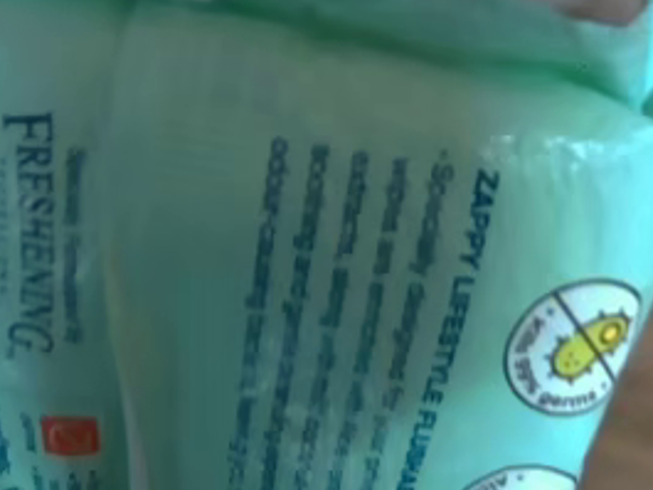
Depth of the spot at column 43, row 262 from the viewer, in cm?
7.3 cm, roughly.
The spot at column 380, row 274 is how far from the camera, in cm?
Roughly 7.2 cm.
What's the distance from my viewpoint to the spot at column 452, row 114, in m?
Maybe 0.070 m.
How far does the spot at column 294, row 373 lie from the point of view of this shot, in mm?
It's roughly 75 mm from the lens.
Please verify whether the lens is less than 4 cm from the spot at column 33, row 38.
No
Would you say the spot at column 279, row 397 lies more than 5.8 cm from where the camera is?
Yes
